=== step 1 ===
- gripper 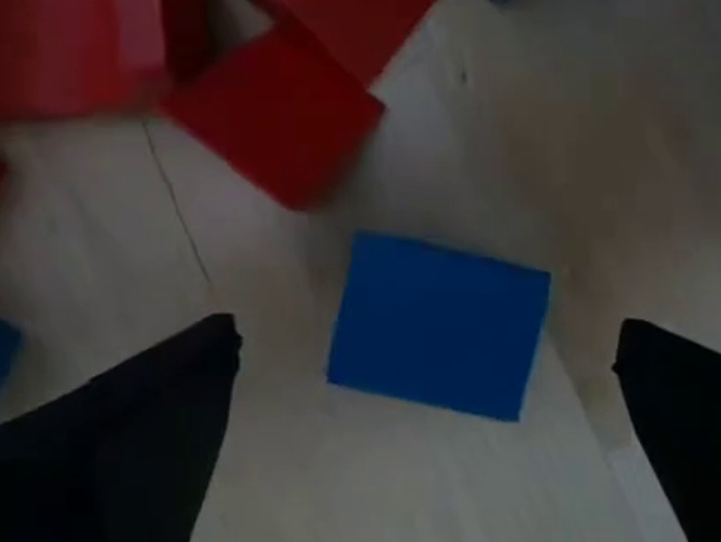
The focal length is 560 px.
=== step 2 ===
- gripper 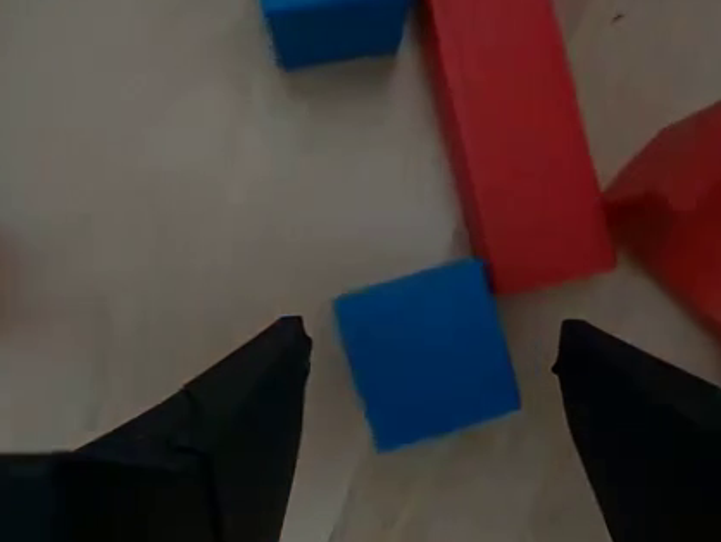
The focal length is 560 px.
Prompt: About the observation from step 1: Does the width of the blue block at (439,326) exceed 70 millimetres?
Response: No.

